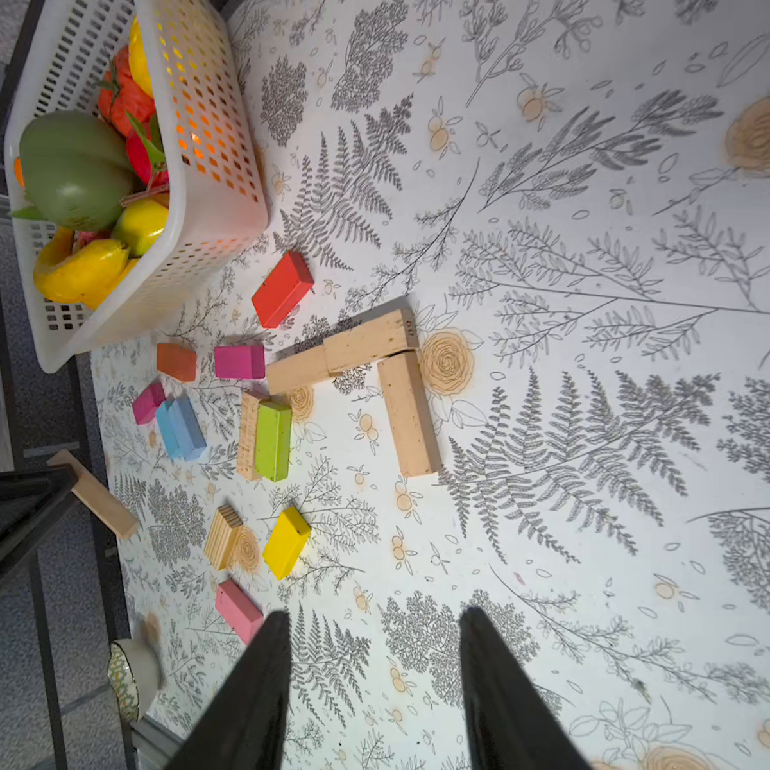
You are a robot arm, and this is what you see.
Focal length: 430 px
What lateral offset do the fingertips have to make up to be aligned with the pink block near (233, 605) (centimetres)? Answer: Left 14.1 centimetres.
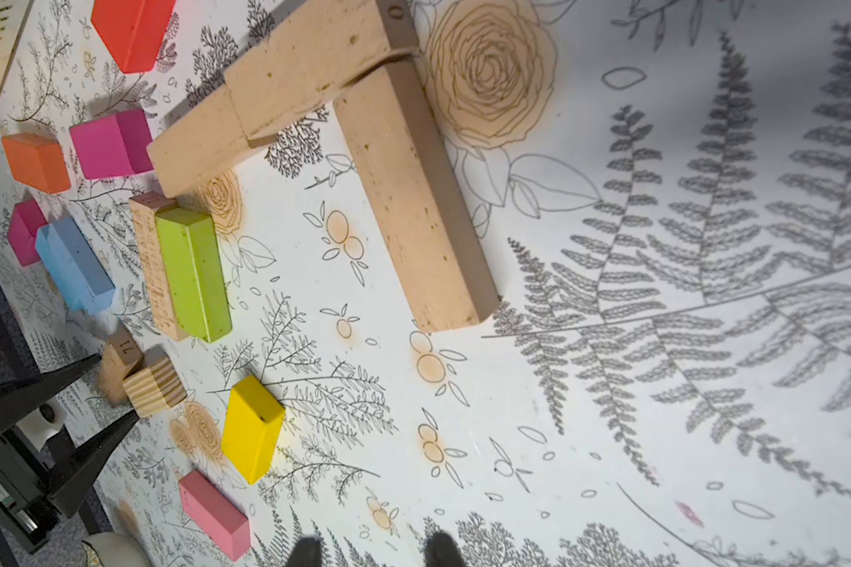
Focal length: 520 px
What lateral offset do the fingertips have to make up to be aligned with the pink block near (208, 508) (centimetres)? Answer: Left 11.0 centimetres.
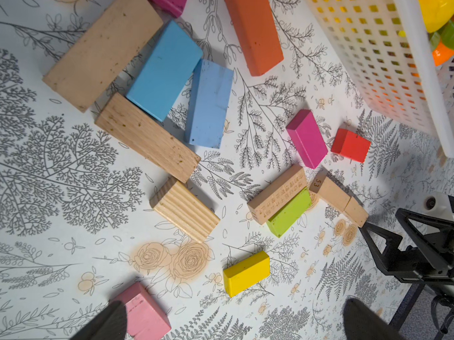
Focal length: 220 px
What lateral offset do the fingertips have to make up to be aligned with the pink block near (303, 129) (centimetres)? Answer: Right 7.4 centimetres.
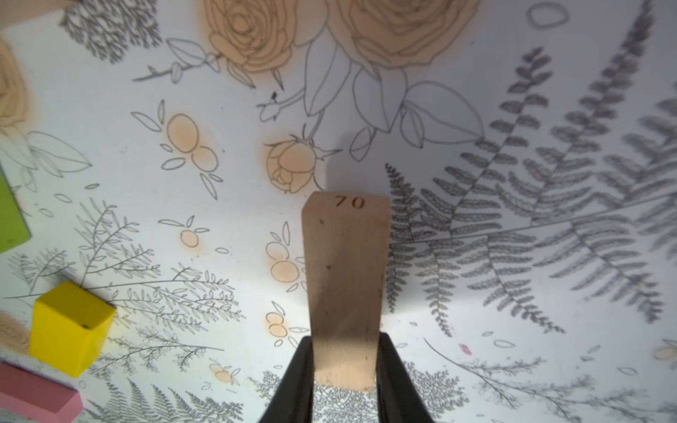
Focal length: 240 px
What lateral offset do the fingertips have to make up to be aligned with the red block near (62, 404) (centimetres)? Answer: Left 21.0 centimetres.
